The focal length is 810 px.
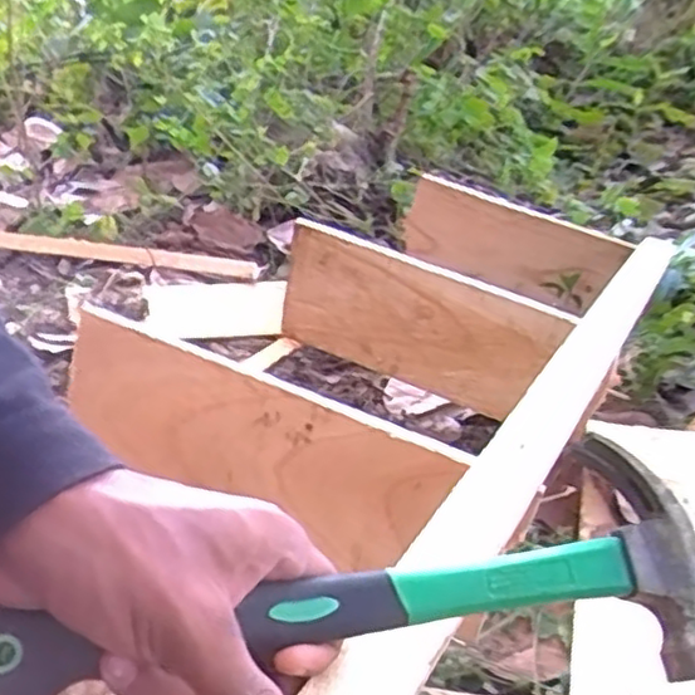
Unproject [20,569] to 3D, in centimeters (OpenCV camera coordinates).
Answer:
(-10.0, 6.8, 24.7)

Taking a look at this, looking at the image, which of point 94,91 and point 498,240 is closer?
point 498,240

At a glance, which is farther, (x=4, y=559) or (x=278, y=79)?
(x=278, y=79)

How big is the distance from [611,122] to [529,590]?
2.183 meters

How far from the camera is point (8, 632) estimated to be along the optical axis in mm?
255

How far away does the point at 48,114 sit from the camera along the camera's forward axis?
1.384 m

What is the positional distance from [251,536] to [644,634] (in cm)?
34.8

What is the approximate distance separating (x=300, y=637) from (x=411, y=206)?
0.851m

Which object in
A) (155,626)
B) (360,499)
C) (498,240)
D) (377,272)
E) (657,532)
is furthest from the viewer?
(498,240)

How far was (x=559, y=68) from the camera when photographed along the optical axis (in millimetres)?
2695

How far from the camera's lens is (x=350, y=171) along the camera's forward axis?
1.206m

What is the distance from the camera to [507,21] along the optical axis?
2630 millimetres

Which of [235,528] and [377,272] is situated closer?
[235,528]

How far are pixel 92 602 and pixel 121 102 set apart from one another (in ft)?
4.393

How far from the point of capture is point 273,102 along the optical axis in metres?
1.248

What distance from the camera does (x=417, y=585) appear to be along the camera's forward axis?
0.947ft

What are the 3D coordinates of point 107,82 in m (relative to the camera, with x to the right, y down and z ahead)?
(-0.433, -0.478, 1.481)

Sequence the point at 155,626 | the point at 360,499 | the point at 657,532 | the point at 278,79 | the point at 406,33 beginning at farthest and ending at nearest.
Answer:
1. the point at 406,33
2. the point at 278,79
3. the point at 360,499
4. the point at 657,532
5. the point at 155,626

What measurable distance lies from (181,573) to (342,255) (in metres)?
0.533

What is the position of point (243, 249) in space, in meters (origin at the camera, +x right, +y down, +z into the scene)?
(-0.131, -0.123, 1.024)

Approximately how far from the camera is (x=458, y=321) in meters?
0.735

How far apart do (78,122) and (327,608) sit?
47.14 inches

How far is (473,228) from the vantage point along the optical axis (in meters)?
1.017
